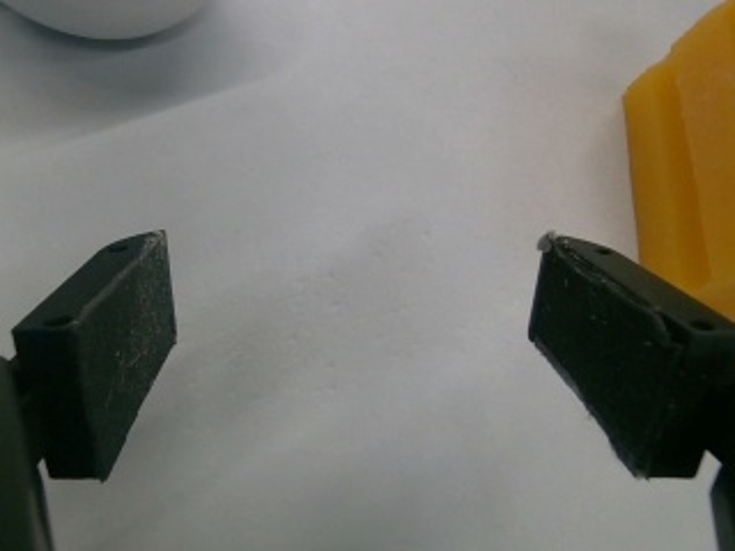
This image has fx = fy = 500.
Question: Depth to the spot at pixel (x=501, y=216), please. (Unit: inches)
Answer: Estimated at 7.0 in.

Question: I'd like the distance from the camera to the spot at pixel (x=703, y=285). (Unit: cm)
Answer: It's 16.1 cm away.

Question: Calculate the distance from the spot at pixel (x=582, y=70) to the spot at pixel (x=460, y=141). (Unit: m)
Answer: Just about 0.082 m.

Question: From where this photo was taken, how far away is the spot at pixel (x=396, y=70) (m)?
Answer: Approximately 0.194 m.

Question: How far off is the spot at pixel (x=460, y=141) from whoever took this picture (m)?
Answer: About 0.188 m.

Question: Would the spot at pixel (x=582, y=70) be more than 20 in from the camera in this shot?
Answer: No

